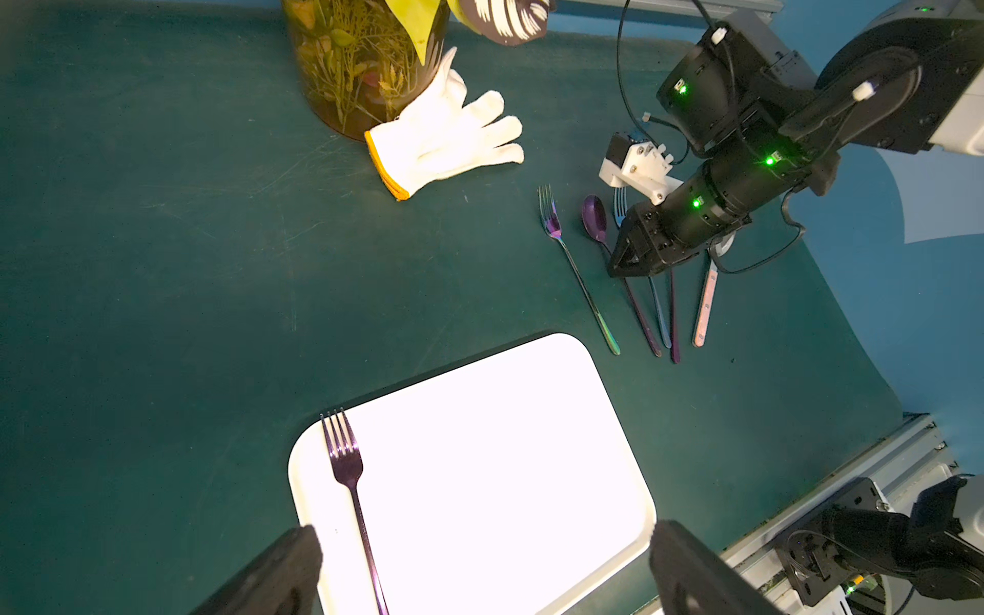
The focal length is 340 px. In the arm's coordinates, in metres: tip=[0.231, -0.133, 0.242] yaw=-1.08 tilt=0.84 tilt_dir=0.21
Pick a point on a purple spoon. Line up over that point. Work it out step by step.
Purple spoon: at (592, 210)
Where the gripper would land: (408, 479)
Error right in the image ≈ 0.201 m
Error up in the image ≈ 0.286 m
Image right, in the arm's axes = (cos(yaw), sin(yaw)) = (cos(-1.08), sin(-1.08)) = (0.471, -0.882)
Image up, in the arm's axes = (-sin(yaw), cos(yaw)) = (0.882, 0.471)
Move = error right · image right + error up · image up = 0.201 · (0.471, -0.882) + 0.286 · (0.882, 0.471) = (0.347, -0.043) m
Target = tip + move = (0.231, -0.133) + (0.347, -0.043) = (0.578, -0.176) m
Length of the move = √(0.347² + (-0.043)²) = 0.350 m
Lined up before moving (within 0.02 m)? 0.350 ≥ 0.02, so no
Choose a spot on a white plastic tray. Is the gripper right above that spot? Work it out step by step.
White plastic tray: at (510, 511)
Where the gripper would land: (408, 479)
Error right in the image ≈ 0.095 m
Error up in the image ≈ -0.027 m
Image right, in the arm's axes = (cos(yaw), sin(yaw)) = (cos(-1.08), sin(-1.08)) = (0.471, -0.882)
Image up, in the arm's axes = (-sin(yaw), cos(yaw)) = (0.882, 0.471)
Move = error right · image right + error up · image up = 0.095 · (0.471, -0.882) + (-0.027) · (0.882, 0.471) = (0.021, -0.097) m
Target = tip + move = (0.231, -0.133) + (0.021, -0.097) = (0.252, -0.230) m
Length of the move = √(0.021² + (-0.097)²) = 0.099 m
Lined up (within 0.02 m)? 0.099 ≥ 0.02, so no
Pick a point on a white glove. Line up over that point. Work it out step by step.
White glove: at (442, 139)
Where the gripper would land: (408, 479)
Error right in the image ≈ 0.011 m
Error up in the image ≈ 0.332 m
Image right, in the arm's axes = (cos(yaw), sin(yaw)) = (cos(-1.08), sin(-1.08)) = (0.471, -0.882)
Image up, in the arm's axes = (-sin(yaw), cos(yaw)) = (0.882, 0.471)
Move = error right · image right + error up · image up = 0.011 · (0.471, -0.882) + 0.332 · (0.882, 0.471) = (0.298, 0.147) m
Target = tip + move = (0.231, -0.133) + (0.298, 0.147) = (0.529, 0.014) m
Length of the move = √(0.298² + 0.147²) = 0.332 m
Lined up before moving (within 0.02 m)? 0.332 ≥ 0.02, so no
